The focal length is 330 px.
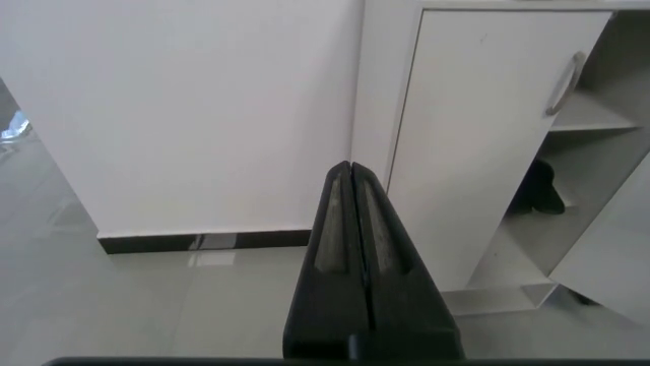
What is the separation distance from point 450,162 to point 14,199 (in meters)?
1.403

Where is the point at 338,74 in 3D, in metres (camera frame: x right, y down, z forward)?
(0.031, -0.236, 0.695)

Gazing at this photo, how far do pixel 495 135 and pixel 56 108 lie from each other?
0.854m

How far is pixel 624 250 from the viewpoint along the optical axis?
0.686 meters

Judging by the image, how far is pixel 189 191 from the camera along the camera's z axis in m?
0.867

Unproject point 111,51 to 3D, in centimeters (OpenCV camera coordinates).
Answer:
(-40.8, -25.9, 62.5)

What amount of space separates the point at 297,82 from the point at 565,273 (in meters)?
0.776

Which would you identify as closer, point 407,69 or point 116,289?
point 407,69

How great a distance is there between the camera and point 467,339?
2.730 feet

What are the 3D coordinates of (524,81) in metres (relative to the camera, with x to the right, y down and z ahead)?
(0.279, -0.146, 0.454)

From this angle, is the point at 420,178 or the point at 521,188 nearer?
the point at 420,178

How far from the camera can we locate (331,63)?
2.226 feet

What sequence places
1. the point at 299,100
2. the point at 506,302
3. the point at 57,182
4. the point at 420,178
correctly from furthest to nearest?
the point at 57,182 > the point at 506,302 > the point at 299,100 > the point at 420,178

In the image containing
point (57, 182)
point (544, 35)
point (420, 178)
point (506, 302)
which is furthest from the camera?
point (57, 182)

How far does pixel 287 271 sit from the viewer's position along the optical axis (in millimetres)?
959

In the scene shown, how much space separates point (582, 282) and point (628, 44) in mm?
520

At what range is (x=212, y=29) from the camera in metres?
0.618

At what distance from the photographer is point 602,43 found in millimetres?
663

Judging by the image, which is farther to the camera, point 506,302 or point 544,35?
point 506,302

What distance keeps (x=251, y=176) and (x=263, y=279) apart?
30.4 cm

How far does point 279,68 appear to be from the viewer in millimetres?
676

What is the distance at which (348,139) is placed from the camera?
80.0 centimetres

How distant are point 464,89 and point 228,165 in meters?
0.574
